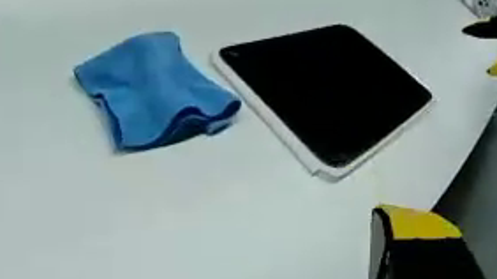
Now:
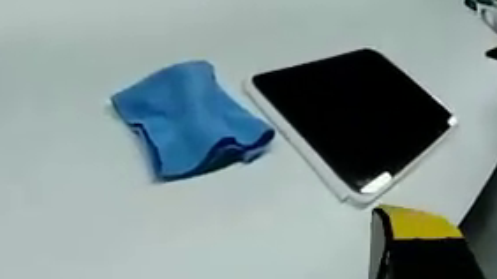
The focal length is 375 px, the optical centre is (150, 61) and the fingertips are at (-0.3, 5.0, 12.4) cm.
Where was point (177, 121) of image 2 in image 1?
[140, 92]
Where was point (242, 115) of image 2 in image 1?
[208, 87]
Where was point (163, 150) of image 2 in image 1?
[123, 121]
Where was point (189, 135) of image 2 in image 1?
[152, 105]
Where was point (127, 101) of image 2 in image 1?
[90, 72]
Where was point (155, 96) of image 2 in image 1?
[119, 67]
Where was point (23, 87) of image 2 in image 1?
out of view
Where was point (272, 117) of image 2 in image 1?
[240, 89]
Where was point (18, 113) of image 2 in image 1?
out of view
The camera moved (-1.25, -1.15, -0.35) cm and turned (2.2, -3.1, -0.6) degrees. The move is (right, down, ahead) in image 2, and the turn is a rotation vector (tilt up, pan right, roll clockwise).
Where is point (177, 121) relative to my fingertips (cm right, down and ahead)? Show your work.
Same point in image 1: (140, 92)
Lens distortion: small
Without the rotation = (140, 92) rotated by (-2.2, 3.1, 0.6) degrees = (160, 107)
Disparity in x = 160 - 177 = -17 px
Pixels from centre = 160 - 150 = 10 px
Depth = (focal length × move right - pixels from centre × move ahead) / disparity = (375 × (-1.25) - 10 × (-0.35)) / (-17) = (-468.75 - (-3.5)) / (-17) = -465.25 / (-17) = 27.4 cm
Right of the camera ≈ 2.1 cm
Down from the camera ≈ 4.5 cm
Offset = (right, down, depth) - fingertips = (2.1, 4.5, 27.4) - (-0.3, 5.0, 12.4) = (2.4, -0.5, 15.0) cm
Between the fingers? no
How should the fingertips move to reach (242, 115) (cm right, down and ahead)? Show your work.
Same point in image 1: (208, 87)
Lens distortion: too large to triangulate
Depth by eye ≈ 28.8 cm
Right of the camera ≈ 7.3 cm
Down from the camera ≈ 4.3 cm
Offset = (right, down, depth) - fingertips = (7.3, 4.3, 28.8) - (-0.3, 5.0, 12.4) = (7.6, -0.7, 16.4) cm
Between the fingers? no
